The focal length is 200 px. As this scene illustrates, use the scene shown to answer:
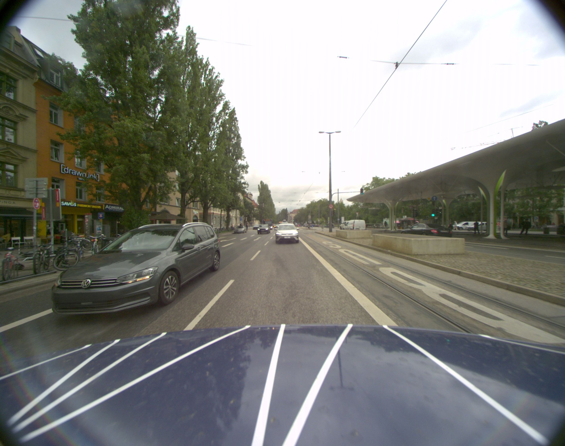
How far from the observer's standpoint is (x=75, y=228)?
63.8 ft

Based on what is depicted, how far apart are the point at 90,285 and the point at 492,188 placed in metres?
26.0

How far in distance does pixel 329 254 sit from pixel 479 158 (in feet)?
46.9

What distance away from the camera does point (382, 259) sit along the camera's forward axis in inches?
333

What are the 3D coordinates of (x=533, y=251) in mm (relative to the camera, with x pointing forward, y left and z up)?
(10136, -12771, -1357)

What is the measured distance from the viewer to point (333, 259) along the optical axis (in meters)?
8.42

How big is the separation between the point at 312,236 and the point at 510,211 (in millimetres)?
54994

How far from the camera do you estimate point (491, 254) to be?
8946 mm

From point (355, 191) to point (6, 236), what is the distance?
33.6 meters

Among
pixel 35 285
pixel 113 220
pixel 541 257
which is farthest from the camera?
pixel 113 220

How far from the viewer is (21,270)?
20.1ft

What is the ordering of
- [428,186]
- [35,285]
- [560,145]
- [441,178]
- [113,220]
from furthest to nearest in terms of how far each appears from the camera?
1. [428,186]
2. [441,178]
3. [113,220]
4. [560,145]
5. [35,285]

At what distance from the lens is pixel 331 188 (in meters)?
27.7

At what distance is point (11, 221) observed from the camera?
16.3 metres

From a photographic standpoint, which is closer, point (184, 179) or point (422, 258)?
point (422, 258)

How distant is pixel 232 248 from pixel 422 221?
30191 mm

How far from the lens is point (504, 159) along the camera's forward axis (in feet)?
49.1

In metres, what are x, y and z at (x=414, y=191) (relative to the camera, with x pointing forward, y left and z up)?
(31.94, -21.14, 5.34)

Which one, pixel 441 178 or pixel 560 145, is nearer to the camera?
pixel 560 145

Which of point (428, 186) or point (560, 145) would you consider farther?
point (428, 186)

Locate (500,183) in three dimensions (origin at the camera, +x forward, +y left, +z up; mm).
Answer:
(17743, -19380, 3684)

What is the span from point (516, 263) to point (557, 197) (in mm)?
54993

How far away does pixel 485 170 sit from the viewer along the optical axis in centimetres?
1672
